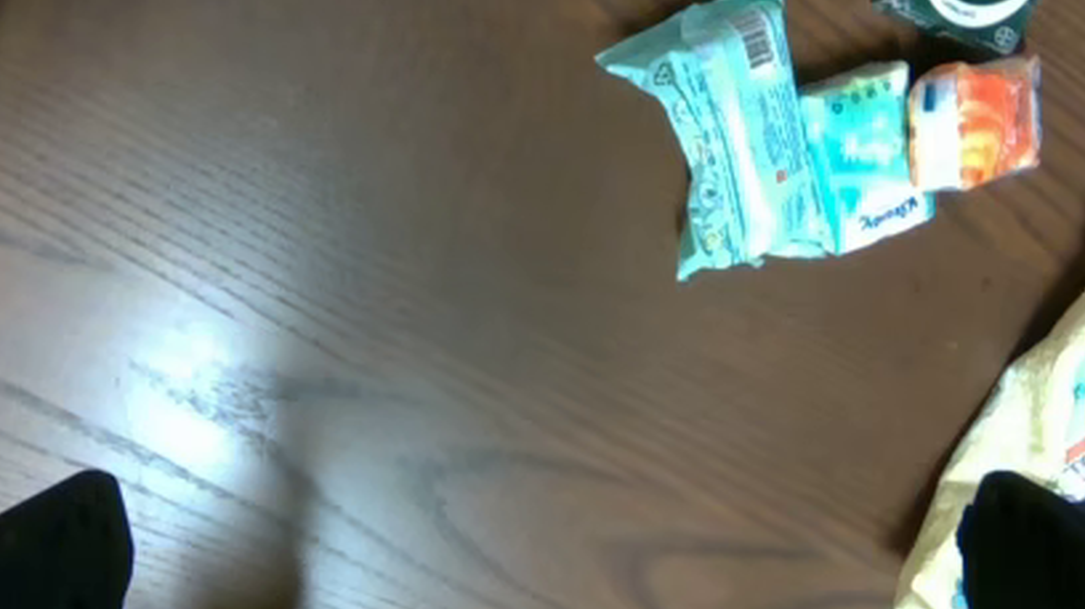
Input: I need the width of the snack bag near (971, 99). [metres]
Output: 0.056 m
Input: Taking depth into account, what's the distance between the snack bag near (971, 99) and the teal packet near (711, 59) in metres?
Output: 0.112 m
Input: What's the distance from my viewpoint to the snack bag near (971, 99) in metres?
Output: 0.356 m
